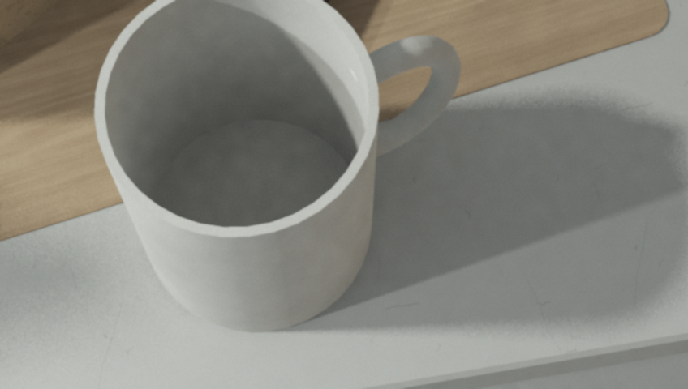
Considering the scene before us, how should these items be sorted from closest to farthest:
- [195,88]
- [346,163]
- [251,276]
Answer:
[251,276]
[195,88]
[346,163]

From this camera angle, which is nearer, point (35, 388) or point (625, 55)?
point (35, 388)

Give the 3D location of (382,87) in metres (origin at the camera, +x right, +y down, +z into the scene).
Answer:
(0.015, -0.041, 0.539)

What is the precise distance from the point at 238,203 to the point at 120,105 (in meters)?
0.091

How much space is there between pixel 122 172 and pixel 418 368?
14.9cm

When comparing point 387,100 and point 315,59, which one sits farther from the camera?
point 387,100

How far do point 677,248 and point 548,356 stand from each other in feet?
0.213

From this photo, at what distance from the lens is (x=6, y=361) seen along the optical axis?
1.654ft

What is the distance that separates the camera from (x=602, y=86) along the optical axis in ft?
1.775

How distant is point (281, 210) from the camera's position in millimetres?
518

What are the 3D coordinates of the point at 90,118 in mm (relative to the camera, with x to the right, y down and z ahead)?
(-97, -29, 535)

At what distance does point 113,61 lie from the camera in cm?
42.1

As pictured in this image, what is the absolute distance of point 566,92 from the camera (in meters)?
0.540

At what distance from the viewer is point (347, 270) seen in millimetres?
491

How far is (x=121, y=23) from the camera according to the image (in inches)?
21.60

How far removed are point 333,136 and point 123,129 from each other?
0.307ft

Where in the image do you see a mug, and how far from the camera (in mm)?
[255,148], 526 mm

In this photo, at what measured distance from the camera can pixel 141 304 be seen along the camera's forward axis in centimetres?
51.1
